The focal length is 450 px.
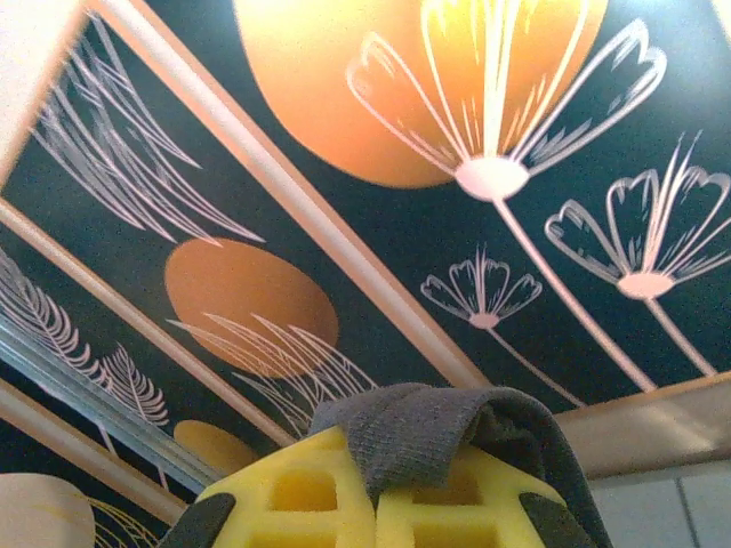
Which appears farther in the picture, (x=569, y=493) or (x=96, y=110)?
(x=96, y=110)

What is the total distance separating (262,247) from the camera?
48.6 cm

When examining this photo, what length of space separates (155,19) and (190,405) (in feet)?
1.888

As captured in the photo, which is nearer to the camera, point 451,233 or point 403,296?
point 451,233

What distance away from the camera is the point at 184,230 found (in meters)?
0.501

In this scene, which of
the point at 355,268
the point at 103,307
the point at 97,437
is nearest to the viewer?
the point at 355,268

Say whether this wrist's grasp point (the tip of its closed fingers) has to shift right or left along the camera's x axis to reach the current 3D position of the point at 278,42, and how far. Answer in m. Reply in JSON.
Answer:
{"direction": "left", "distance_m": 0.070}

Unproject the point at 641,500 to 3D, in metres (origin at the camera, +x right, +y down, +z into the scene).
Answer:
(0.312, 0.250, 0.504)

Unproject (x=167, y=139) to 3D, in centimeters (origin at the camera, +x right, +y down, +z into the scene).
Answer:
(-19.1, -13.4, 43.3)

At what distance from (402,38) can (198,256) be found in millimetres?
329

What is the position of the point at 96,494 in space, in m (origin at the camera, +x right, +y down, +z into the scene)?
(-0.449, 0.361, 0.746)

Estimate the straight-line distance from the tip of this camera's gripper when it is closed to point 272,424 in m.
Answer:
0.659

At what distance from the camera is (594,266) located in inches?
15.66

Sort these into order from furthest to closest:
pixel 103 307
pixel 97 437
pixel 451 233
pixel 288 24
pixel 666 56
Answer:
pixel 97 437 > pixel 103 307 > pixel 451 233 > pixel 288 24 > pixel 666 56

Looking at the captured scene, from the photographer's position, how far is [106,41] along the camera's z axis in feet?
1.271

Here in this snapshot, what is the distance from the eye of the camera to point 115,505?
759 millimetres

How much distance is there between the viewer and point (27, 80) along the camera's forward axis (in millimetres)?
433

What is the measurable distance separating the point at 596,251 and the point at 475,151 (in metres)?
0.139

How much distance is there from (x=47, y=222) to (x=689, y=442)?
2.602 ft

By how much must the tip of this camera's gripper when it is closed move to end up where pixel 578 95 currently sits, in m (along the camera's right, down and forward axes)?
(0.150, -0.165, 0.226)

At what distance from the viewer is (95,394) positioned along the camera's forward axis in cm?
78.2

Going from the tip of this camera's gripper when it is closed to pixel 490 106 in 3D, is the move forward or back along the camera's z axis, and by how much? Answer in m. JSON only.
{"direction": "forward", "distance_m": 0.246}

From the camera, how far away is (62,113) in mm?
447

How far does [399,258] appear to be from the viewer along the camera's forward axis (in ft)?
1.471

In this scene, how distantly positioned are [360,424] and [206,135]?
402mm

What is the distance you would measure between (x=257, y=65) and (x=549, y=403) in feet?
1.519

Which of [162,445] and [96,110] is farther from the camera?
[162,445]
